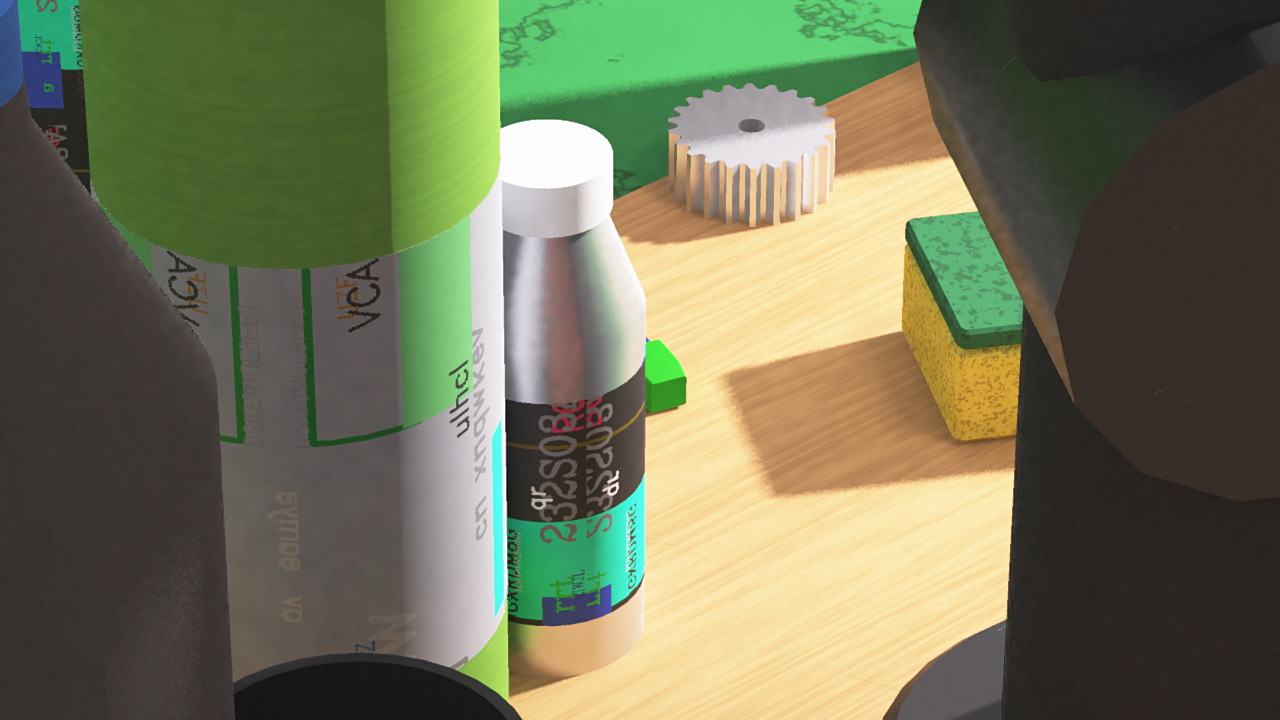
[request] Compare the depth of the spot at (x=303, y=434) and the gear near (x=751, y=155); which is closer to the camera?
[reply] The spot at (x=303, y=434)
[request] Estimate the distance that separates the spot at (x=457, y=293) and the bottle near (x=570, y=406).
[reply] 0.082 m
[request] Camera distance of the spot at (x=165, y=319)?
[reply] 0.839 m
[request] From the camera, how far is the bottle near (x=570, y=406)?
[reply] 1.125 m
[request] camera distance: the spot at (x=457, y=293) less than the spot at (x=963, y=408)?
[reply] Yes
[request] What's the distance from my viewpoint to the spot at (x=74, y=330)?
[reply] 0.816 m
[request] What is the distance between the spot at (x=264, y=451) and the spot at (x=685, y=101), measured point to point?
[reply] 0.331 m
[request] distance from camera to the spot at (x=685, y=101)?
[reply] 1.356 m
